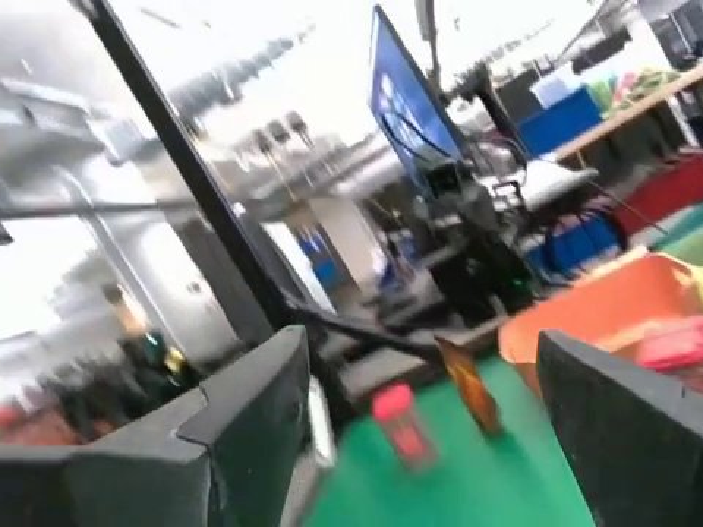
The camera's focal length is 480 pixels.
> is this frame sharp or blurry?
It's blurry, and the bright areas up top are blown out.
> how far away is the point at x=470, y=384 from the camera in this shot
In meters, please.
roughly 0.52 m
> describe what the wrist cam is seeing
A tilted view of a cluttered indoor workspace, with dark gripper fingers in front of a green surface holding a red-topped container and an orange bin, and a monitor behind.
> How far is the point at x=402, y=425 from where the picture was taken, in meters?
roughly 0.55 m
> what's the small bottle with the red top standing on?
It's on the green surface.
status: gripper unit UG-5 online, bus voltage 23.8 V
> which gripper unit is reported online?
UG-5
